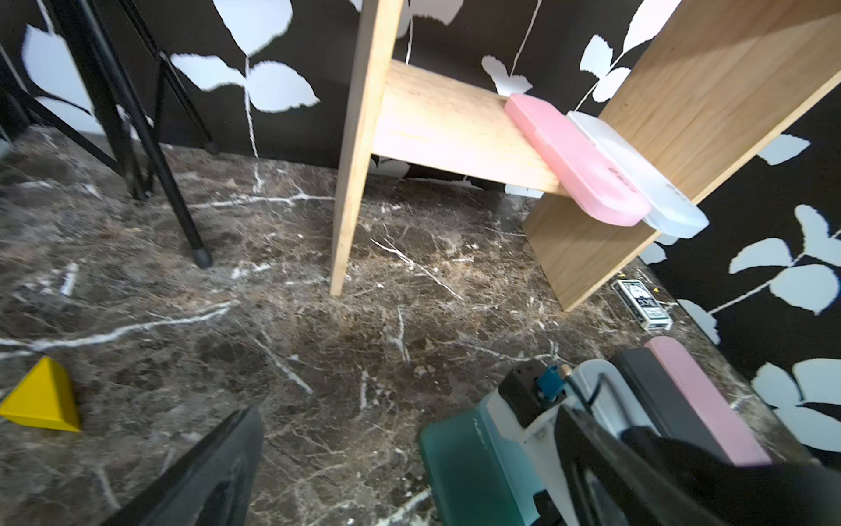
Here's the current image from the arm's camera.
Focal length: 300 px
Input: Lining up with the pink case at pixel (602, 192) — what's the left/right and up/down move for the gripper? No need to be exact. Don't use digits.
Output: Right by seventeen centimetres, then up by two centimetres
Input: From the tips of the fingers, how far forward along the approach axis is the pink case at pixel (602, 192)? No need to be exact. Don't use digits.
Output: Nineteen centimetres
